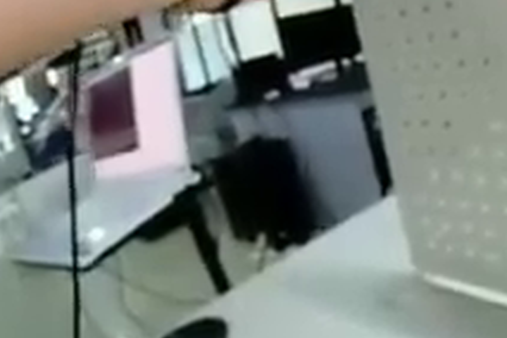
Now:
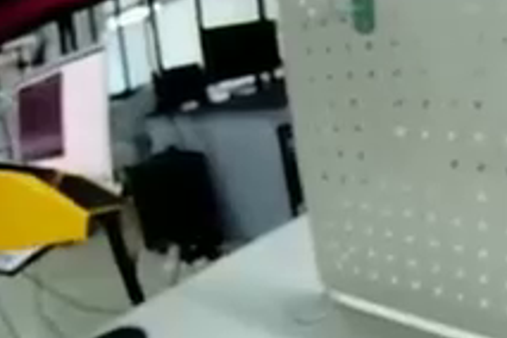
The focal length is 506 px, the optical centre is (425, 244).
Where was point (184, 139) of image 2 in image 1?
[267, 128]
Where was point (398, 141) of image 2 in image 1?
[488, 106]
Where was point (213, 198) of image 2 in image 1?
[298, 185]
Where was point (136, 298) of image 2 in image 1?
[222, 288]
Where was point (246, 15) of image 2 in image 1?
[321, 2]
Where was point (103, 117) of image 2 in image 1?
[176, 110]
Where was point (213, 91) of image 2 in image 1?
[293, 79]
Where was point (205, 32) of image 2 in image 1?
[282, 21]
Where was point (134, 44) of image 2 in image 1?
[209, 38]
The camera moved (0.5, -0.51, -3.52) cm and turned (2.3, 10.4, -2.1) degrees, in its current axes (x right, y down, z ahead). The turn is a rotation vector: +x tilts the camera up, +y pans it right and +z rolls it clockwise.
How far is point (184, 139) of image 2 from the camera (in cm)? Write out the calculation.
Match in image 1: (267, 128)
Lens distortion: too large to triangulate
Depth: about 253.5 cm
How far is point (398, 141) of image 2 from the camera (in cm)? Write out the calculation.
Match in image 1: (488, 106)
Lens distortion: too large to triangulate
Depth: about 44.3 cm
